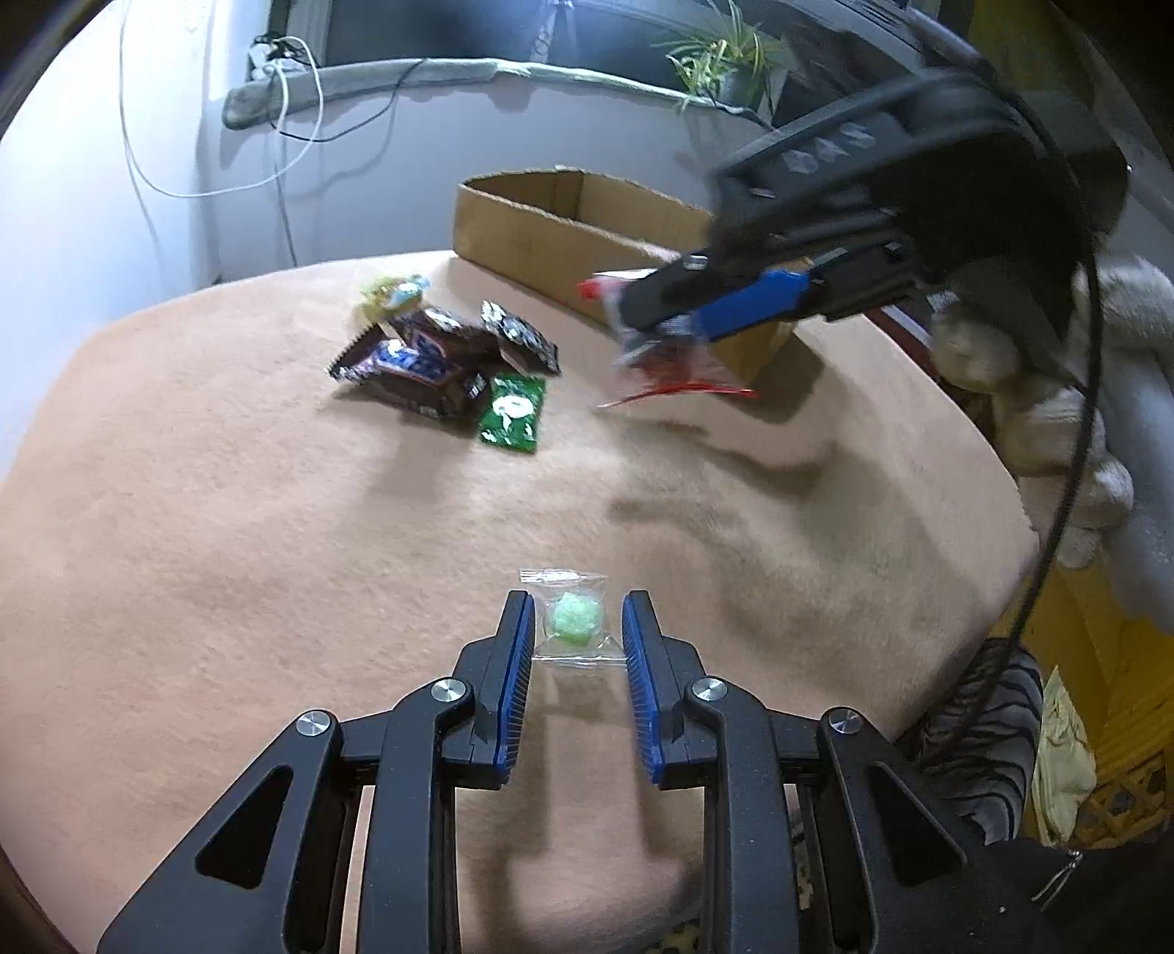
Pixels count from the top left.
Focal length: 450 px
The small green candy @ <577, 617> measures 0.013 metres across.
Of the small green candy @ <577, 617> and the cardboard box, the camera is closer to the small green candy.
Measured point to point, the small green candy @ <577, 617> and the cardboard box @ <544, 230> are 0.236 metres apart.
